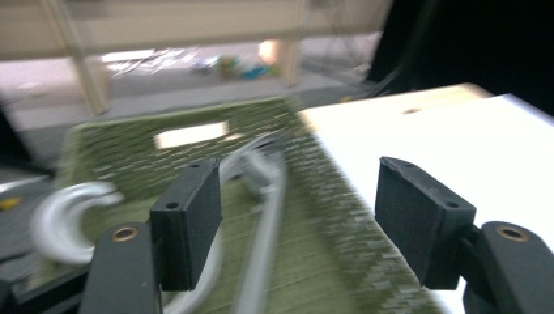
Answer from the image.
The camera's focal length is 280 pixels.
measured distance the surface at (237, 233) to the surface at (463, 177):
381 mm
depth at the surface at (275, 93):
1899 mm
nearest to cam (the surface at (52, 115)|the surface at (442, 162)):
the surface at (442, 162)
d(the surface at (442, 162), the surface at (275, 93)):
1505 mm
camera depth of the surface at (237, 233):
353 mm
spatial distance the surface at (222, 148) to the surface at (191, 101):
1485 mm
